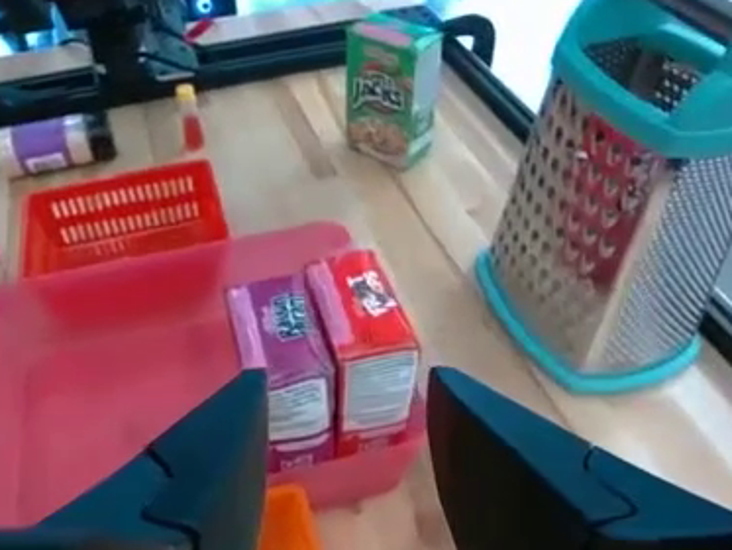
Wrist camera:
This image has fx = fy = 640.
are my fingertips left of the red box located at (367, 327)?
yes
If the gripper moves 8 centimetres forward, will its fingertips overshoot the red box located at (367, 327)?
no
